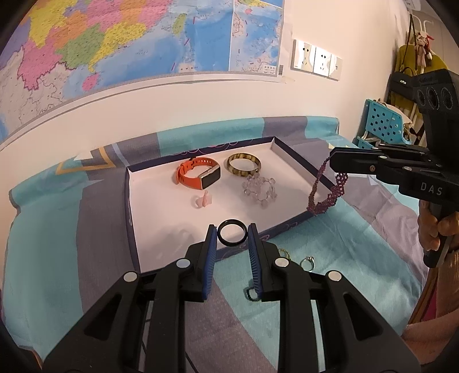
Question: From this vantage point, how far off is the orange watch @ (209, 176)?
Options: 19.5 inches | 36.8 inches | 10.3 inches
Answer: 10.3 inches

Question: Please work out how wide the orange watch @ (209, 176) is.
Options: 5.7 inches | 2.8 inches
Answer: 2.8 inches

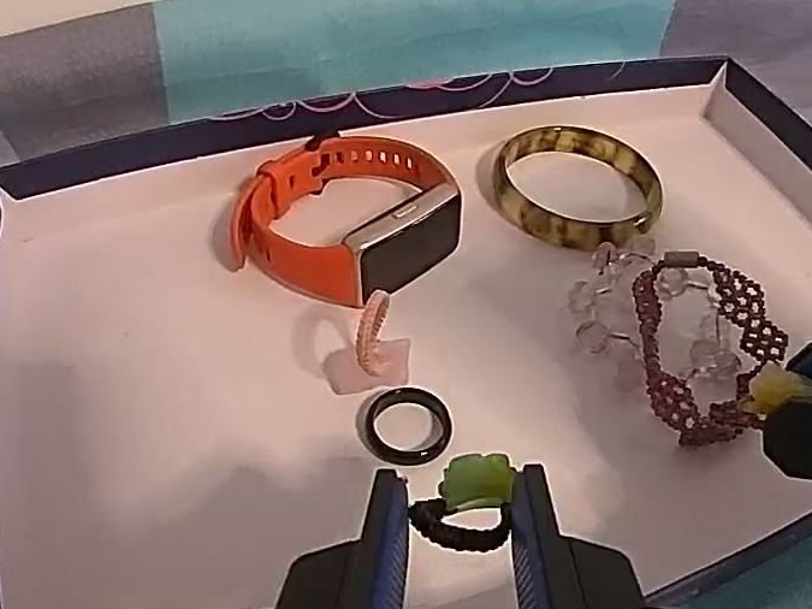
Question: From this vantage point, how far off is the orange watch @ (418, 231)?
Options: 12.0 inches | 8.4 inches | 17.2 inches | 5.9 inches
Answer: 8.4 inches

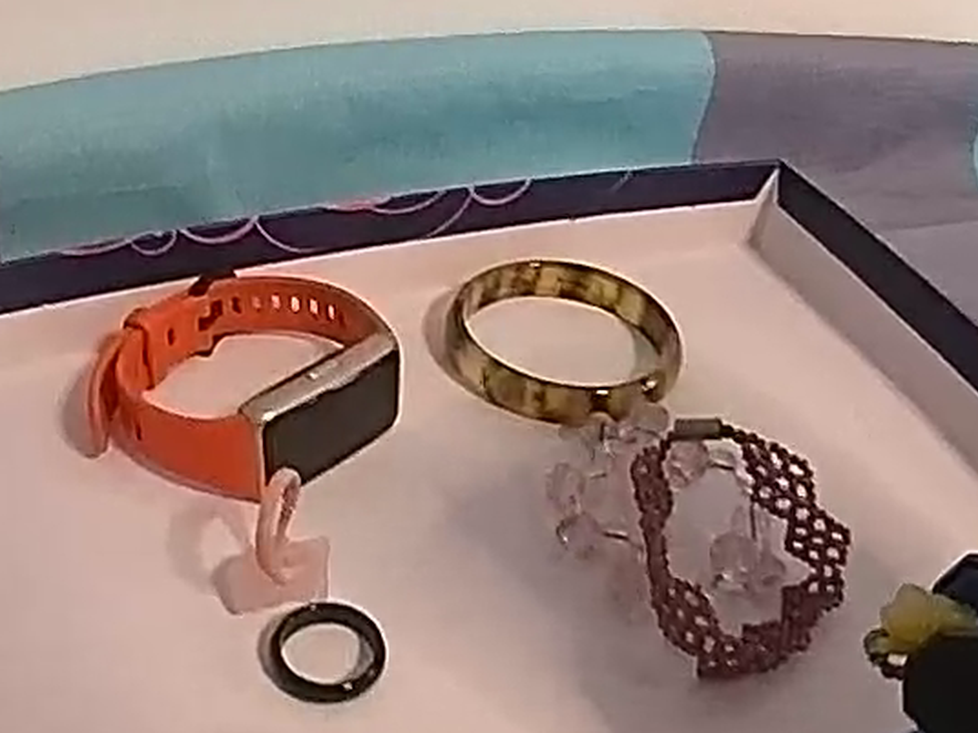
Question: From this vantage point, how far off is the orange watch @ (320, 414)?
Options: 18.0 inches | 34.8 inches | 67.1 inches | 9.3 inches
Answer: 9.3 inches

